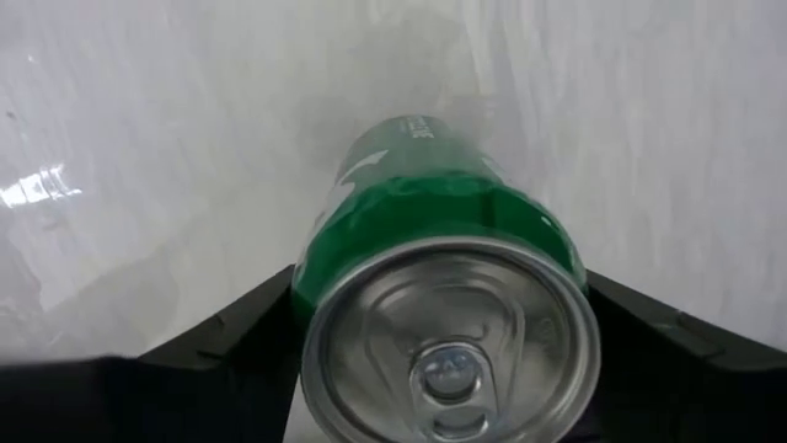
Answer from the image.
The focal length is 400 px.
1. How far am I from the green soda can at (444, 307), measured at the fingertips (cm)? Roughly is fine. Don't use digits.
three centimetres
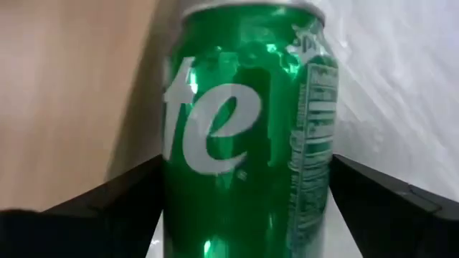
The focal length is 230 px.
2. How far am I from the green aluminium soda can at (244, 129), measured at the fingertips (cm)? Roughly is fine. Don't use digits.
four centimetres
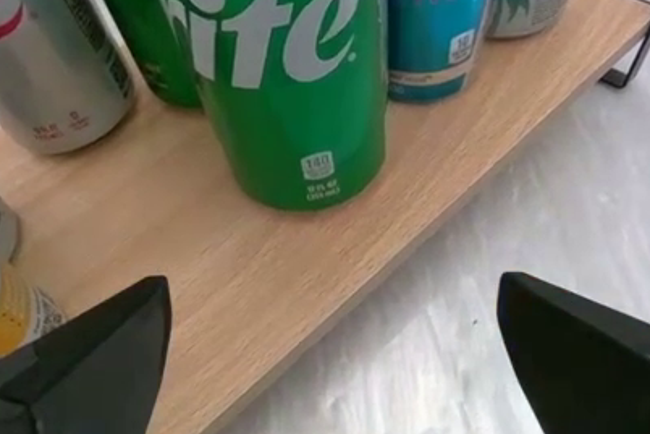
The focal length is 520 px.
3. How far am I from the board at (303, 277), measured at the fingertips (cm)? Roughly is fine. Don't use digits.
eight centimetres
